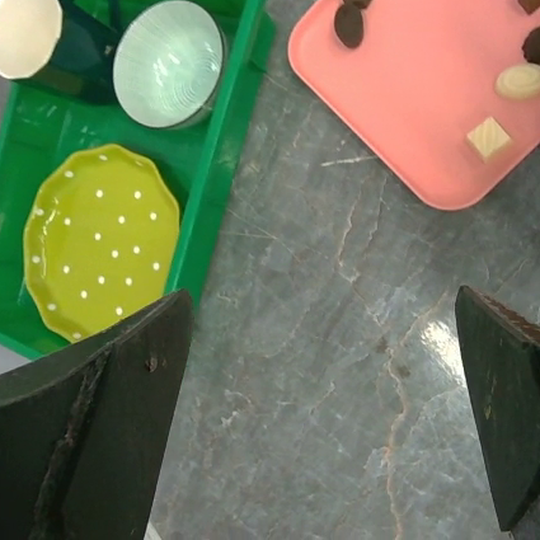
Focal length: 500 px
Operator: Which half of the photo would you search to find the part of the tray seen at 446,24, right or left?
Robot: right
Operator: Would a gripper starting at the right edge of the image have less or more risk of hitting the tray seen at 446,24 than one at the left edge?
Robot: more
